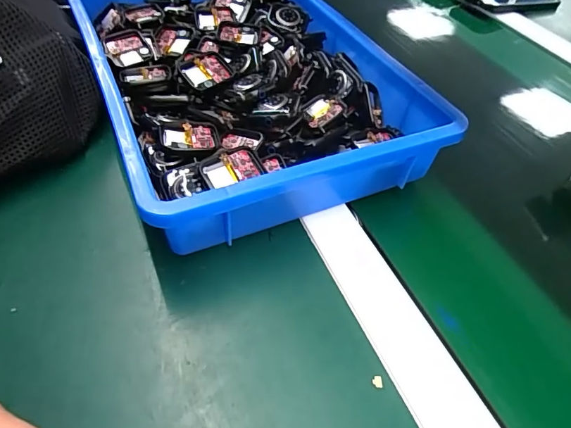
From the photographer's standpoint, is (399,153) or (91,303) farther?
(399,153)

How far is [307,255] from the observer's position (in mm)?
310

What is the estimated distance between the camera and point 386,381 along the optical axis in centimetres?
25.1

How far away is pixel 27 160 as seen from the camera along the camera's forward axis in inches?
12.88

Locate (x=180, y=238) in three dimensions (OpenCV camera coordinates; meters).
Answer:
(-0.070, 0.016, 0.282)

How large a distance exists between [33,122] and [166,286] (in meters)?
0.17

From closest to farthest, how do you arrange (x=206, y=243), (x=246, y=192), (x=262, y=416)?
(x=262, y=416) < (x=246, y=192) < (x=206, y=243)

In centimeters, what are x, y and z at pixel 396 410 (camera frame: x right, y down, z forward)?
(6.3, 11.1, 24.1)

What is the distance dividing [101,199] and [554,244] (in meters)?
0.97

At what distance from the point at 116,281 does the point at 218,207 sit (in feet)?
0.31

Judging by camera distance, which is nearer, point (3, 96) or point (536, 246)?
point (3, 96)

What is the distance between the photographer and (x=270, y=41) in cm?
43.0

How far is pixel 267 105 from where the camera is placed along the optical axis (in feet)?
1.16

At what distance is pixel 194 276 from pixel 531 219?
90.1 cm

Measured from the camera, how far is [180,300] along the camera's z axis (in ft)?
0.92

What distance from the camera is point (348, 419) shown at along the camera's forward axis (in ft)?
0.77

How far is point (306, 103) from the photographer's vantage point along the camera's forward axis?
1.224 ft

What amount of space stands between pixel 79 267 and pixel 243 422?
0.505 feet

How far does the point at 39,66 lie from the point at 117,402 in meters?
0.26

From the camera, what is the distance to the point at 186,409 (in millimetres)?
235

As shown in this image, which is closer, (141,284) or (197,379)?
(197,379)

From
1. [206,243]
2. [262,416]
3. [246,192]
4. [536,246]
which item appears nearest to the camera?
[262,416]

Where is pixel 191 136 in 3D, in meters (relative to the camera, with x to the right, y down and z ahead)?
(-0.072, -0.059, 0.322)
